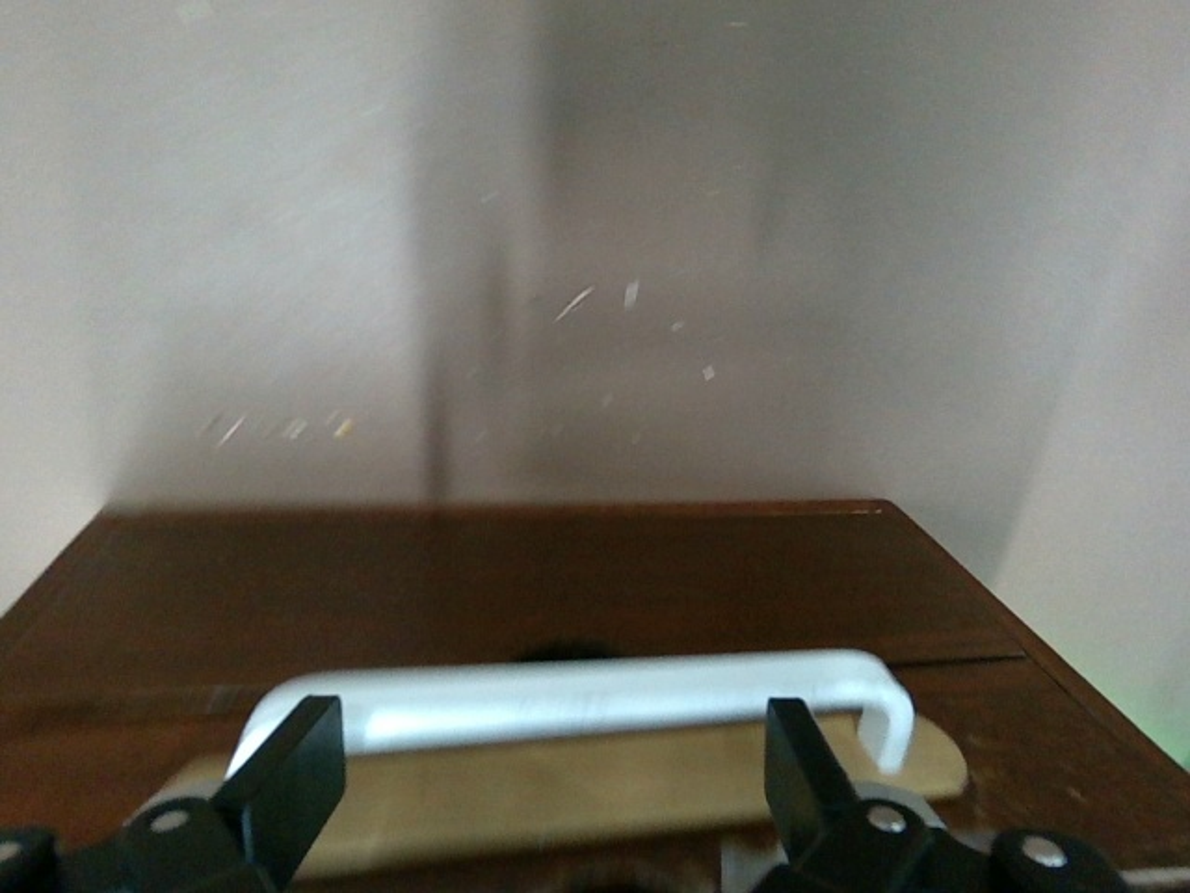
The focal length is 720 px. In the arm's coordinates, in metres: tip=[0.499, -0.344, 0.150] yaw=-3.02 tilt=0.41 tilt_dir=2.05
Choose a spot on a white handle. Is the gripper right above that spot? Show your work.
White handle: pixel (577, 698)
Spot straight below the gripper: (554, 717)
Gap right in the image ≈ 0.005 m
Gap up in the image ≈ 0.003 m
Image right, in the arm's axes = (cos(yaw), sin(yaw)) = (cos(-3.02), sin(-3.02)) = (-0.993, -0.121)
Image up, in the arm's axes = (-sin(yaw), cos(yaw)) = (0.121, -0.993)
Move = gap right × image right + gap up × image up = 0.005 × (-0.993, -0.121) + 0.003 × (0.121, -0.993) = (-0.005, -0.004) m
Target = tip + move = (0.499, -0.344) + (-0.005, -0.004) = (0.494, -0.348) m
Distance to move = √((-0.005)² + (-0.004)²) = 0.006 m
Lined up (within 0.02 m)? 0.006 < 0.02, so yes
